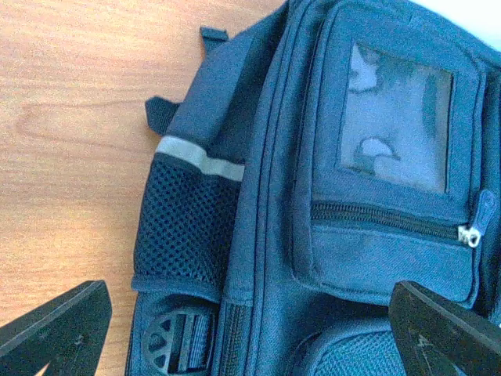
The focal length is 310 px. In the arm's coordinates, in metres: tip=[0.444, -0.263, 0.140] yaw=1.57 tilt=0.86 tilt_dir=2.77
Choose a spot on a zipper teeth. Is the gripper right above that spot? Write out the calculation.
Zipper teeth: at (322, 211)
Going straight down, the gripper lands at: (197, 300)
Gap right in the image ≈ 0.053 m
Gap up in the image ≈ 0.043 m
Image right, in the arm's axes = (cos(yaw), sin(yaw)) = (cos(1.57), sin(1.57)) = (0.001, 1.000)
Image up, in the arm's axes = (-sin(yaw), cos(yaw)) = (-1.000, 0.001)
Move = gap right × image right + gap up × image up = 0.053 × (0.001, 1.000) + 0.043 × (-1.000, 0.001) = (-0.043, 0.053) m
Goal = tip + move = (0.444, -0.263) + (-0.043, 0.053) = (0.401, -0.210) m
Distance to move = √((-0.043)² + 0.053²) = 0.068 m
Lined up (within 0.02 m)? 0.068 ≥ 0.02, so no
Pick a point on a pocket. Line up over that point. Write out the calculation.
Pocket: at (392, 209)
Going straight down, the gripper lands at: (197, 300)
Gap right in the image ≈ 0.096 m
Gap up in the image ≈ 0.047 m
Image right, in the arm's axes = (cos(yaw), sin(yaw)) = (cos(1.57), sin(1.57)) = (0.001, 1.000)
Image up, in the arm's axes = (-sin(yaw), cos(yaw)) = (-1.000, 0.001)
Move = gap right × image right + gap up × image up = 0.096 × (0.001, 1.000) + 0.047 × (-1.000, 0.001) = (-0.047, 0.096) m
Goal = tip + move = (0.444, -0.263) + (-0.047, 0.096) = (0.397, -0.167) m
Distance to move = √((-0.047)² + 0.096²) = 0.107 m
Already lined up (within 0.02 m)? 0.107 ≥ 0.02, so no
